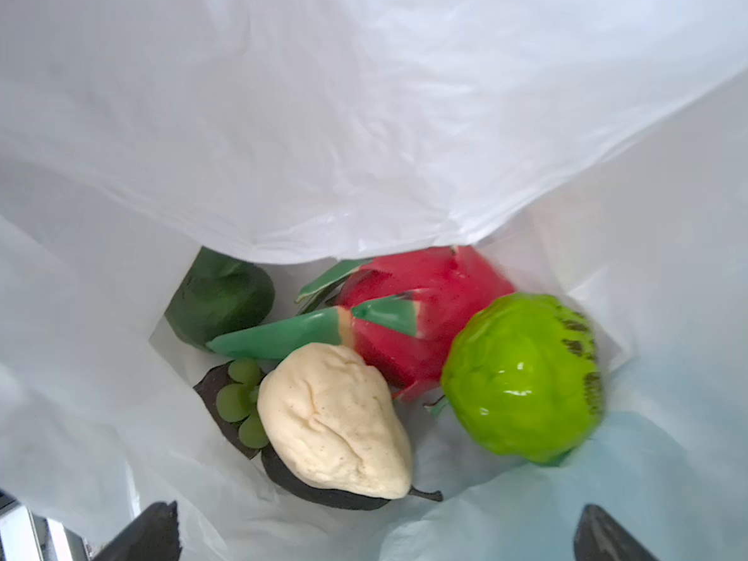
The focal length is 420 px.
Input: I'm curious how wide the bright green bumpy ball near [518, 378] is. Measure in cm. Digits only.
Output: 7.5
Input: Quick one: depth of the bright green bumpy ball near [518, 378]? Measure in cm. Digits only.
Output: 19.6
